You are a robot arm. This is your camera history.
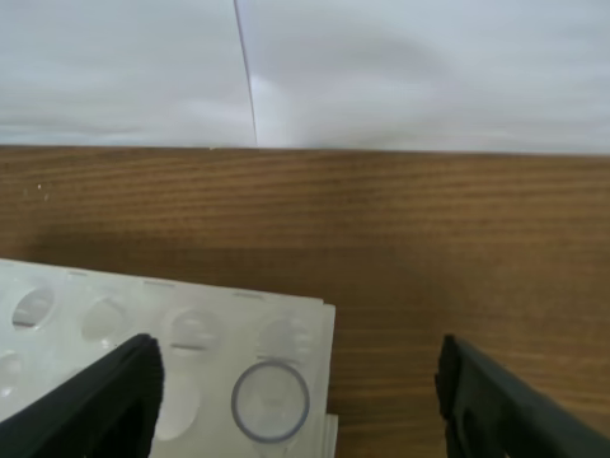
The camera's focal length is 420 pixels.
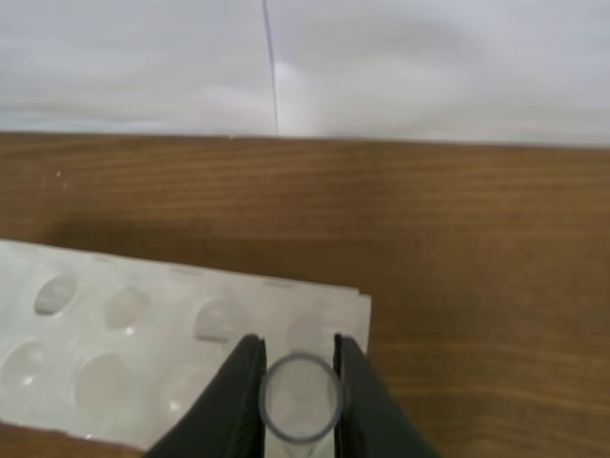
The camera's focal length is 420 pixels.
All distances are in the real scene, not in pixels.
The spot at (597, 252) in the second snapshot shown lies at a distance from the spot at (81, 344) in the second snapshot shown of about 26.2 centimetres.
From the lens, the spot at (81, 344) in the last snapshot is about 13.0 centimetres away.
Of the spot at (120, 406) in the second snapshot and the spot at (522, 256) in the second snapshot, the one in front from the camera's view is the spot at (120, 406) in the second snapshot.
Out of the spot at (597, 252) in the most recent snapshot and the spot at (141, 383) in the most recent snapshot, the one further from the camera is the spot at (597, 252) in the most recent snapshot.
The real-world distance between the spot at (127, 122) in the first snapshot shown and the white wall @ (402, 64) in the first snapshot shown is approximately 18.4 centimetres.
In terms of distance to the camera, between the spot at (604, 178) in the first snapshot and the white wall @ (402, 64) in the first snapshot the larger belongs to the spot at (604, 178) in the first snapshot.
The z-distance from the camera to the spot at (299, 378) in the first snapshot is 13.0 centimetres.
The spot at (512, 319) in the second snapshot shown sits 21.8 centimetres from the camera.
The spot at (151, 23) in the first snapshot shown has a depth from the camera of 22.1 centimetres.
